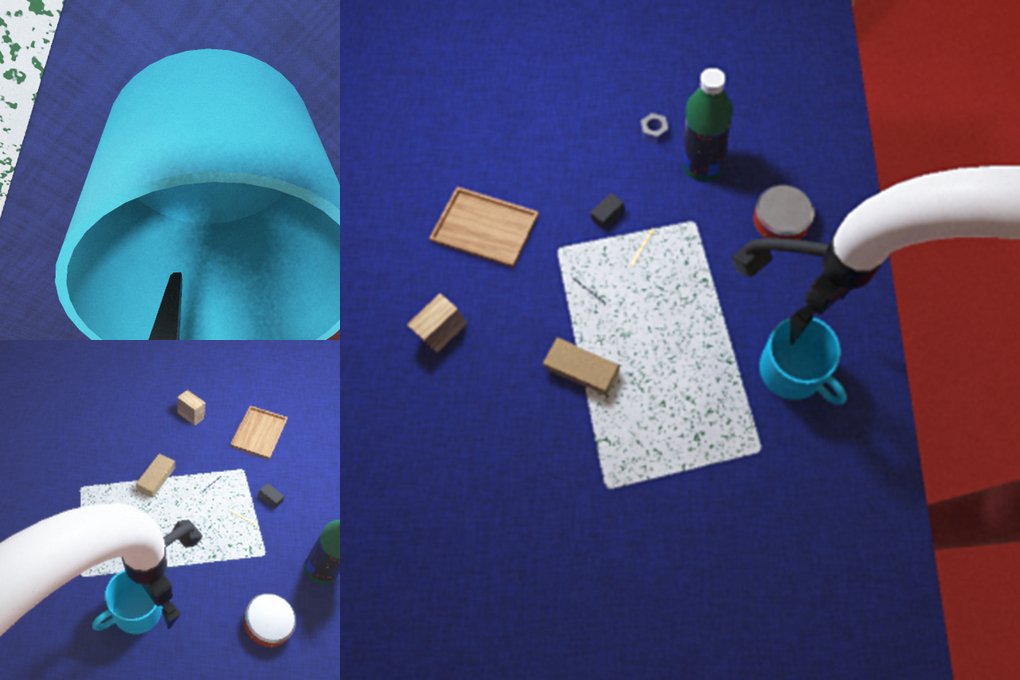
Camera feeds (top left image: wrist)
depth to the mug located at <215, 234> = 19.9 centimeters
point <184, 189> z distance from camera = 19.3 centimeters
camera range to point <110, 22> = 15.4 centimeters
point <183, 12> camera depth = 15.0 centimeters
point <70, 205> distance to camera = 20.8 centimeters
depth reading for point <238, 45> = 15.5 centimeters
depth at point <267, 173> = 9.5 centimeters
point <94, 233> distance from lens = 15.2 centimeters
